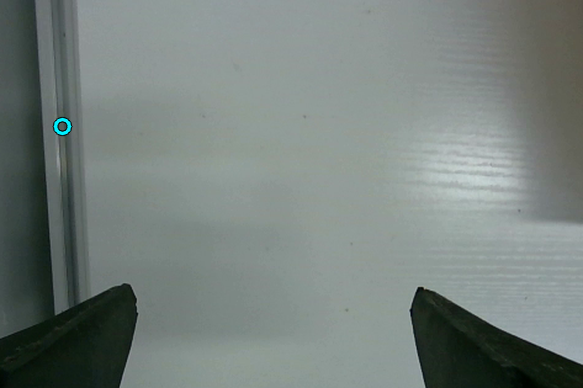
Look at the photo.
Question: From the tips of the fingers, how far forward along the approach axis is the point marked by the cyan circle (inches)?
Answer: About 5.7 inches

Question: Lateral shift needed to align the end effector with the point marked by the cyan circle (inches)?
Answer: 4.9 inches to the left

